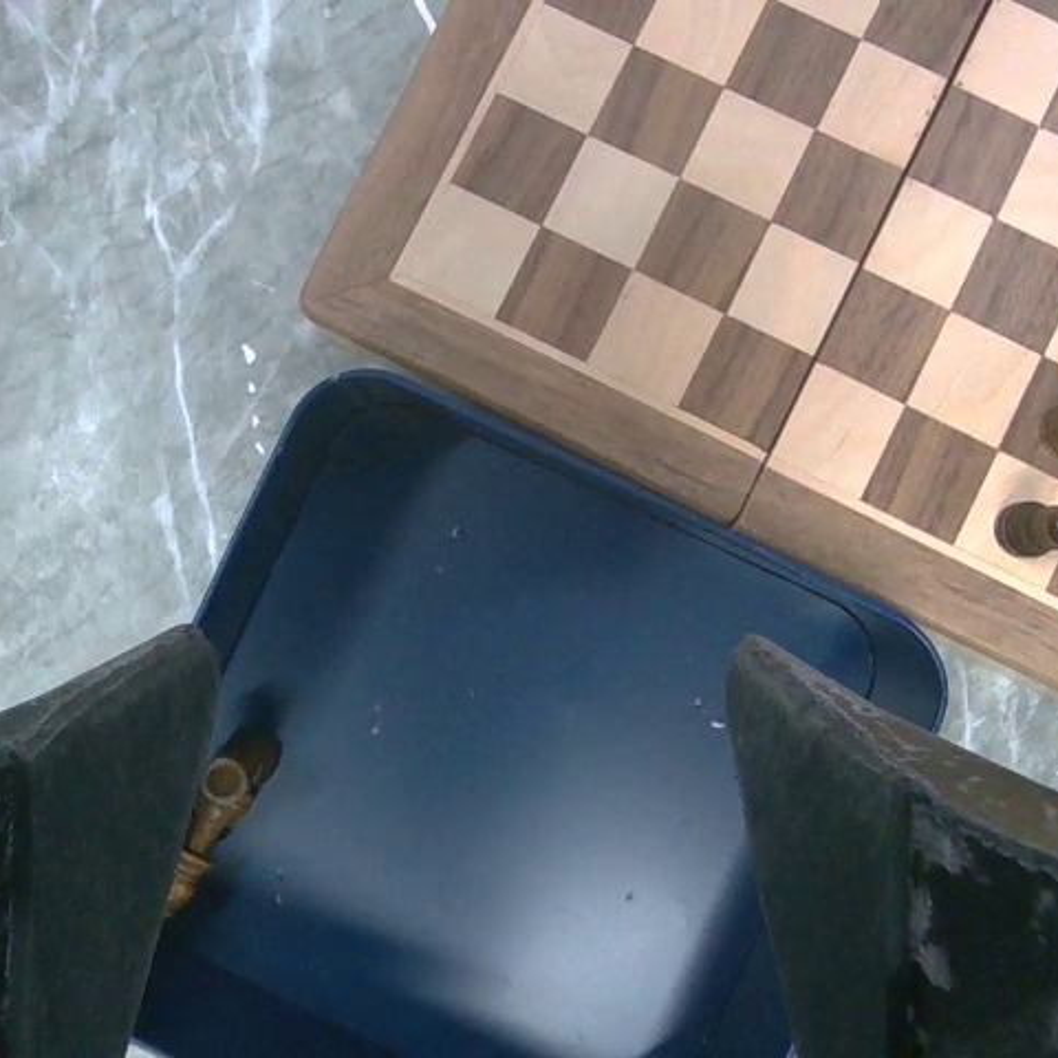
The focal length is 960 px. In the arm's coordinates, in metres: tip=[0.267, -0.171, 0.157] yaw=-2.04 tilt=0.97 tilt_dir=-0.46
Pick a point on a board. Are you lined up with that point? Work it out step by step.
Board: at (726, 230)
Where the gripper would land, going straight down: (494, 628)
Error right in the picture ~ 0.067 m
Error up in the picture ~ 0.117 m
Picture right, in the arm's axes = (cos(yaw), sin(yaw)) = (cos(-2.04), sin(-2.04)) = (-0.452, -0.892)
Picture up, in the arm's axes = (-sin(yaw), cos(yaw)) = (0.892, -0.452)
Move = error right * picture right + error up * picture up = 0.067 * (-0.452, -0.892) + 0.117 * (0.892, -0.452) = (0.074, -0.113) m
Target = tip + move = (0.267, -0.171) + (0.074, -0.113) = (0.341, -0.284) m
Distance to move = sqrt(0.074**2 + (-0.113)**2) = 0.135 m
Lined up (within 0.02 m)? 0.135 >= 0.02, so no
